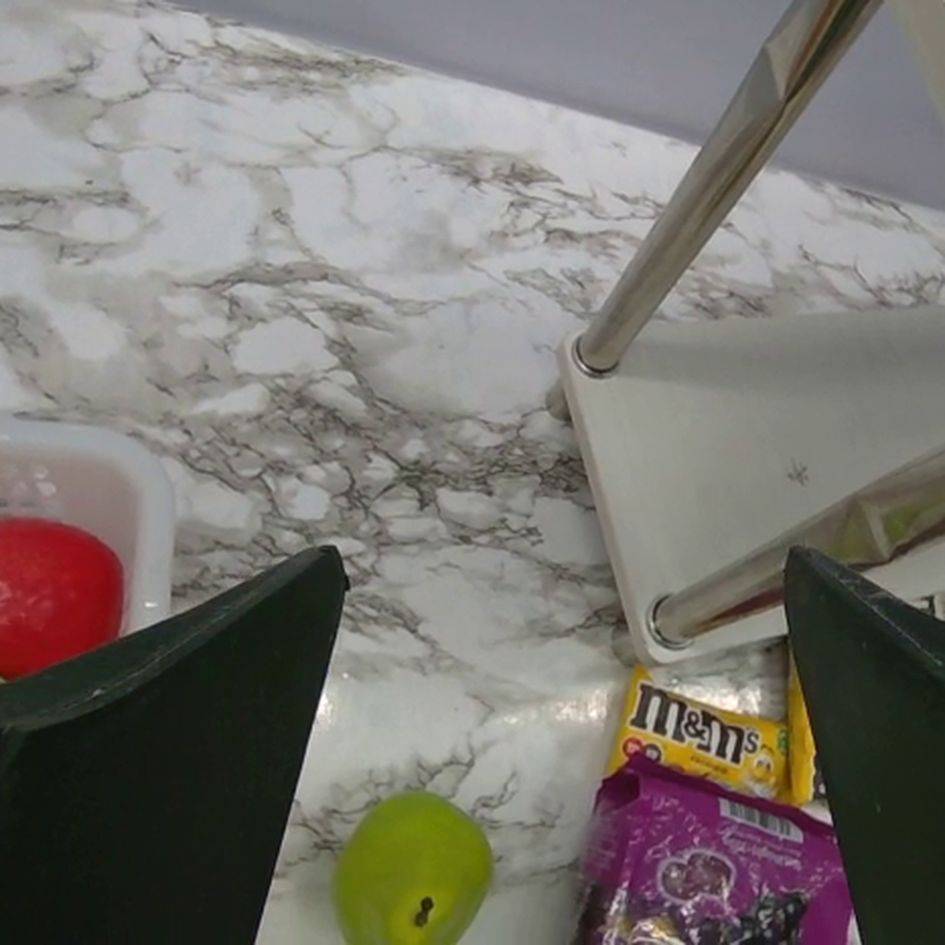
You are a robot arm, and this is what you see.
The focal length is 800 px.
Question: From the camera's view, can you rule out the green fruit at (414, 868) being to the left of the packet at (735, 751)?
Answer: no

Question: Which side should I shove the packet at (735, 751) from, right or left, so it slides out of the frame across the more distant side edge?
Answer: right

